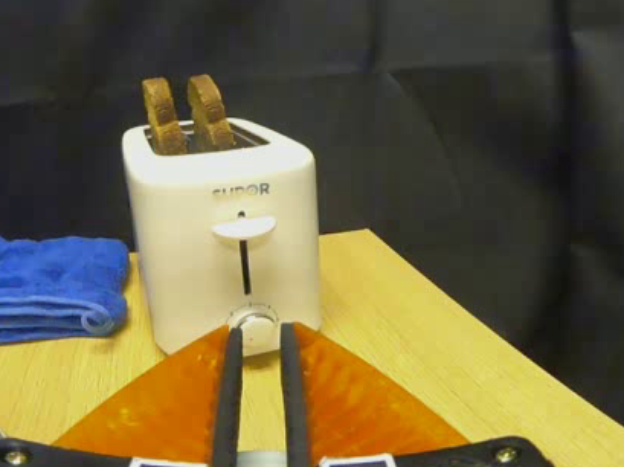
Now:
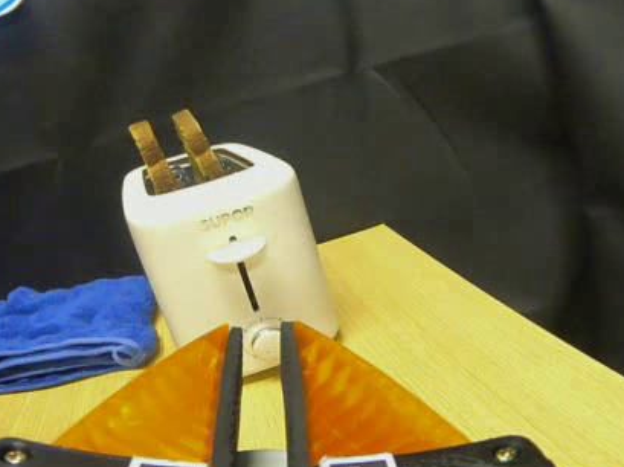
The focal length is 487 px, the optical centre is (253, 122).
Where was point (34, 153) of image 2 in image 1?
[31, 96]
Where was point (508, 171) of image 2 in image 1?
[501, 195]
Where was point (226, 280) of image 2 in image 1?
[224, 257]
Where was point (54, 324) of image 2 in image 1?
[18, 276]
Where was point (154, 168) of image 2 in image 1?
[163, 128]
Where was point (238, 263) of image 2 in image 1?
[242, 240]
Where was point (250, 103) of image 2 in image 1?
[261, 83]
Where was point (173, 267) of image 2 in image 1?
[169, 235]
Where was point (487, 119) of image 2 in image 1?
[491, 141]
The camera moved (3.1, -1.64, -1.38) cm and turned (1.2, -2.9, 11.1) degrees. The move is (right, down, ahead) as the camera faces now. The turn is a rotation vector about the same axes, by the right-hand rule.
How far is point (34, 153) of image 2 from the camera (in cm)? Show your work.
Match in image 1: (31, 96)
Lens distortion: too large to triangulate
Depth: about 47.5 cm
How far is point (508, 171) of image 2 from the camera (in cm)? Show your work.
Match in image 1: (501, 195)
Lens distortion: too large to triangulate
Depth: about 48.7 cm
